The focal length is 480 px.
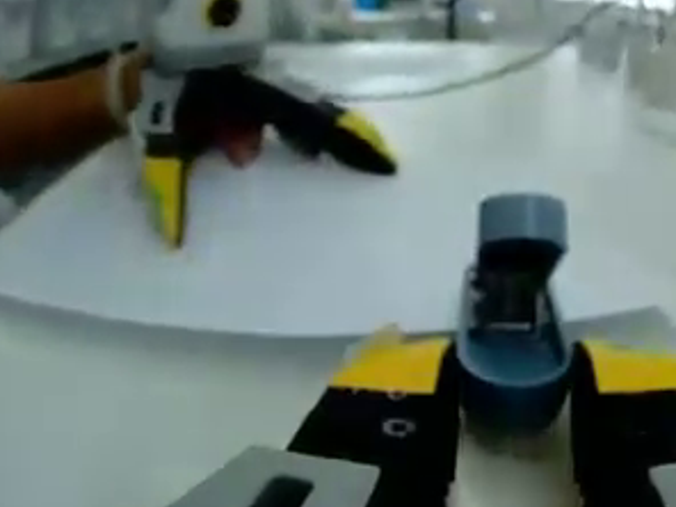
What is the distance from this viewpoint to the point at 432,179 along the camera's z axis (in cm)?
28.6

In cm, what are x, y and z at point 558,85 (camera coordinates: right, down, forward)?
(27.0, -20.6, 52.8)

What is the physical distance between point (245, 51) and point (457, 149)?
164mm

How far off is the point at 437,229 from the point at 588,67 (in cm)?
62.2

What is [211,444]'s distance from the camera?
0.127 m

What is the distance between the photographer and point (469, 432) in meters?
0.119

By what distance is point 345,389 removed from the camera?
0.092 m

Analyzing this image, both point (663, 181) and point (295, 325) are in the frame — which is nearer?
point (295, 325)

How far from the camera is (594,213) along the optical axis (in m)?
0.223

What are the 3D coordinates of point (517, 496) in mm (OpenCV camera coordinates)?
(36, 61, 102)

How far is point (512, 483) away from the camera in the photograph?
0.348 ft

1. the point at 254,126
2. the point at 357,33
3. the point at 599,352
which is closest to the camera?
the point at 599,352

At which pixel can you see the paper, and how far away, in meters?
(272,254), 0.218 meters

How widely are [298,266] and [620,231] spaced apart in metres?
0.150

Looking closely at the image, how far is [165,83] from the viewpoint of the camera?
0.926ft

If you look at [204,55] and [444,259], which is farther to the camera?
[204,55]

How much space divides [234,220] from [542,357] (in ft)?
0.591

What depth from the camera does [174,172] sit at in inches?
9.19
